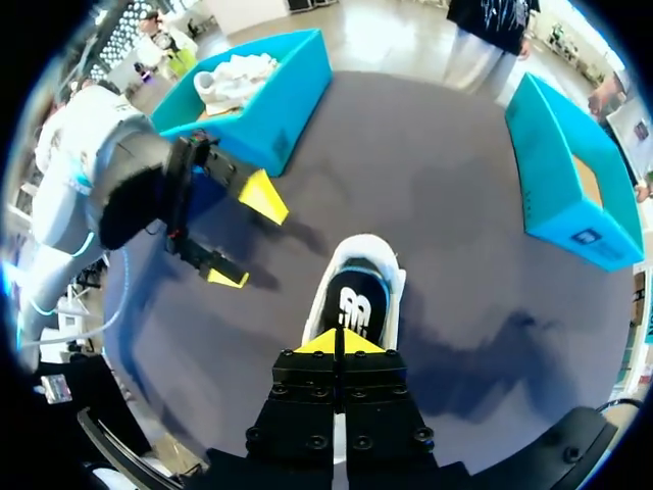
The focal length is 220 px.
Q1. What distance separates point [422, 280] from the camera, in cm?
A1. 25.9 cm.

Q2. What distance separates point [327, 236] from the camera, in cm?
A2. 29.0 cm.

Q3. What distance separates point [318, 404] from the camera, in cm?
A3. 6.0 cm.

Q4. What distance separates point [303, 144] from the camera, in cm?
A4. 33.3 cm.

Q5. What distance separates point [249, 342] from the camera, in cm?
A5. 27.1 cm.

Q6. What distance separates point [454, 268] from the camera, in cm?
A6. 25.6 cm.

